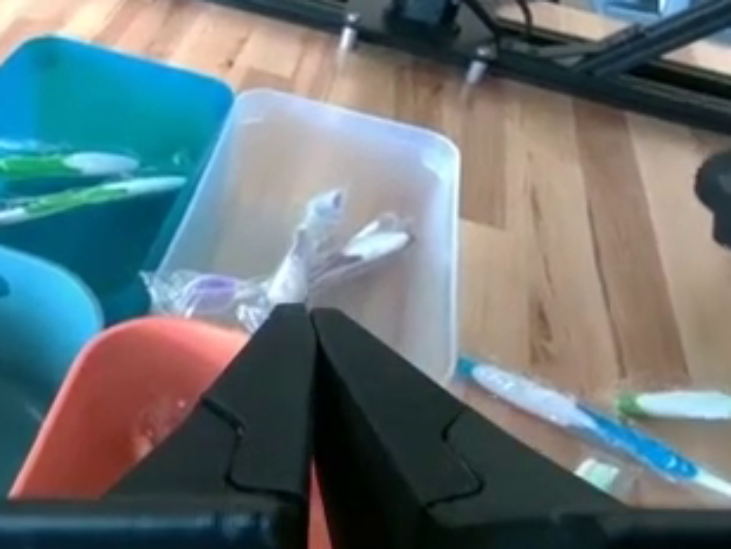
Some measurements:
> What distance separates point column 202, row 299 from the camera?
30.3 cm.
> If you measured straight from point column 202, row 299 to point column 117, row 91 with a ruler, what would you get?
19.2 cm.
> farther from camera: point column 280, row 460 or point column 462, row 391?
Point column 462, row 391.
> Let me know whether point column 561, row 50 is farther from the camera than 50 cm.
Yep.
